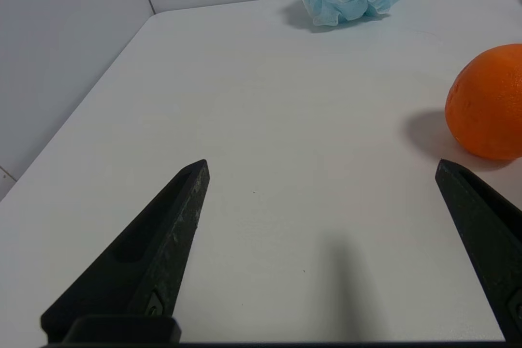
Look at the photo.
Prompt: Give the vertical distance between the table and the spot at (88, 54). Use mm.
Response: It's 26 millimetres up.

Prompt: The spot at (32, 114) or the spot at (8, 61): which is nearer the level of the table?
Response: The spot at (32, 114) is lower.

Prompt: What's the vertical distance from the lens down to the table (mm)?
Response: The camera is at 173 millimetres.

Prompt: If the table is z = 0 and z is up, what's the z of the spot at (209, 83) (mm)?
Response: It's 0 millimetres up.

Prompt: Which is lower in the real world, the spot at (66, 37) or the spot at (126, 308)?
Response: The spot at (66, 37) is lower.

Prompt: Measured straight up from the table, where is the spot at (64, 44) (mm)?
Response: Its height is 50 millimetres.

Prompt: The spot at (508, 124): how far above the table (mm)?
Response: It's 43 millimetres up.

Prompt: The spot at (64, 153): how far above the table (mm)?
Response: It's 0 millimetres up.

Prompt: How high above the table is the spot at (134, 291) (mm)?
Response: Its height is 112 millimetres.

